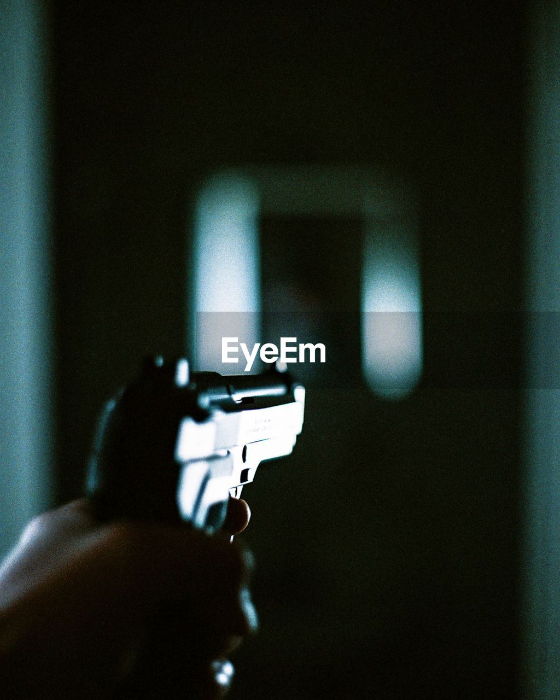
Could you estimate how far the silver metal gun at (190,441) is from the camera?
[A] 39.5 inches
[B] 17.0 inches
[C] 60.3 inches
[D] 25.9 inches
[B] 17.0 inches

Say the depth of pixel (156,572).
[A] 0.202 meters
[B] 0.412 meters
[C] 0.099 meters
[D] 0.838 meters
[B] 0.412 meters

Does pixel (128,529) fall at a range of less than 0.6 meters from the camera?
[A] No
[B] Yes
[B] Yes

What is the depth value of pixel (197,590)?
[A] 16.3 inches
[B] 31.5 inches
[A] 16.3 inches

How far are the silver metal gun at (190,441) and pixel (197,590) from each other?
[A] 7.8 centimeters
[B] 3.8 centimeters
[A] 7.8 centimeters

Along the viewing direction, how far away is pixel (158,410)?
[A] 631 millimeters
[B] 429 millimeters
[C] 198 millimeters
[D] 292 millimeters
[B] 429 millimeters

